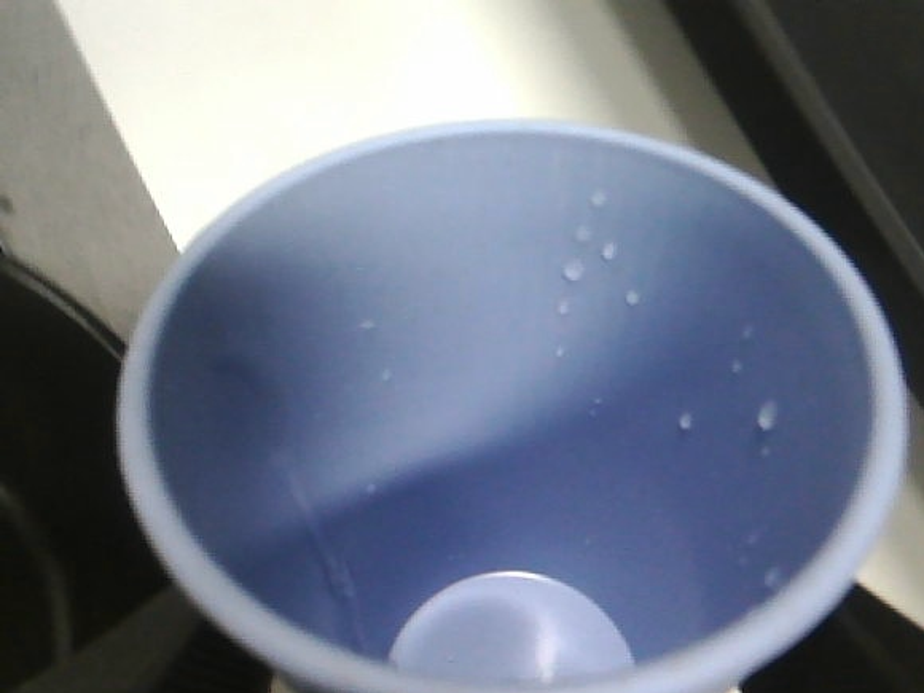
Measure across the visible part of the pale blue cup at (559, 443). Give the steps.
Physical span ~ 8.3 cm
Edges: (118, 443), (907, 443)
Span in pixels = 907 - 118 = 789 px
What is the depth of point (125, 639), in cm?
8.1
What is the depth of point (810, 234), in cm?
10.1
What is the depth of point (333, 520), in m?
0.14
